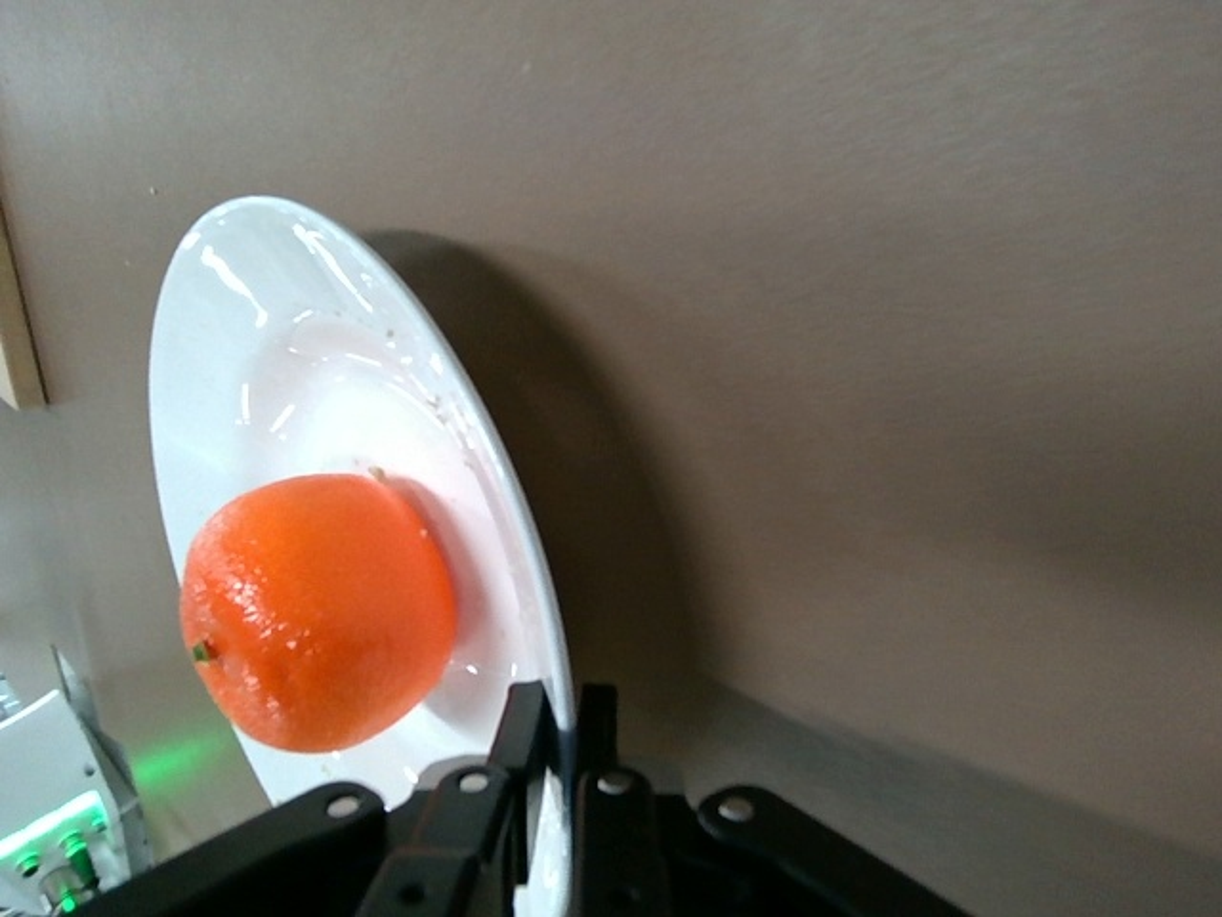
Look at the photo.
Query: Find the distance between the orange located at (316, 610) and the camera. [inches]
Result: 7.3 in or so.
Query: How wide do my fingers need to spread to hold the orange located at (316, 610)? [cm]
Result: Best guess: 7.3 cm.
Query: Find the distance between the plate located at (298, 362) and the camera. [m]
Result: That's 0.223 m.
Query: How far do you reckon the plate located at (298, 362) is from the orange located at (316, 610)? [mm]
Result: Roughly 80 mm.
